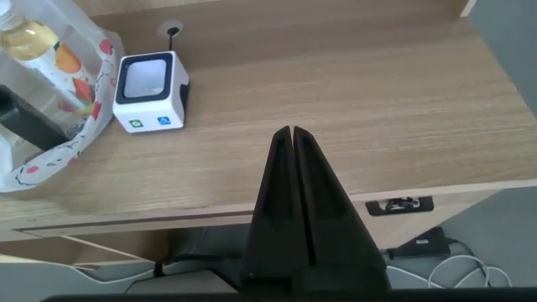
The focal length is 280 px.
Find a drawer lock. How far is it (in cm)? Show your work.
Location: (401, 204)
Edge pixels: (367, 208), (433, 203)
Size in pixels = sqrt((433 - 367)^2 + (208 - 203)^2) = 66 px
Physical size ≈ 10.0 cm
Distance = focal length * physical size / size in pixels = 280 * 10.0 / 66 = 42.4 cm
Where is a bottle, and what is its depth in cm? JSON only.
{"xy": [34, 42], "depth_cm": 37.2}
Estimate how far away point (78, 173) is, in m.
0.406
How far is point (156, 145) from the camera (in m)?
0.420
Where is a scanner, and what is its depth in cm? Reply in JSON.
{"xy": [150, 92], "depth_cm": 40.0}
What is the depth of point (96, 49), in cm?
45.3
